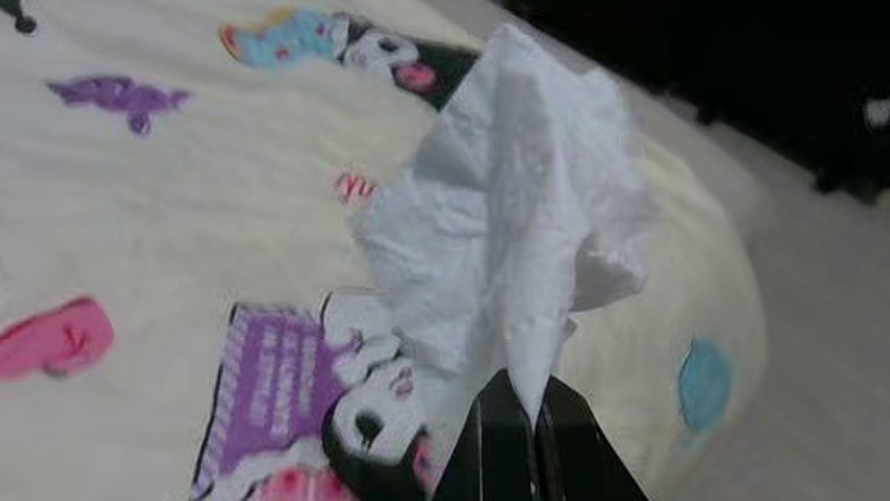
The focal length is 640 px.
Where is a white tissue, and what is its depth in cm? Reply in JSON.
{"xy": [510, 227], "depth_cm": 12.9}
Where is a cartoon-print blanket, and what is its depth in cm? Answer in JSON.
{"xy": [167, 178], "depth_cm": 53.7}
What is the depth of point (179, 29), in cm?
68.6
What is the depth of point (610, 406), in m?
0.50
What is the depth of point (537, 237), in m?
0.12
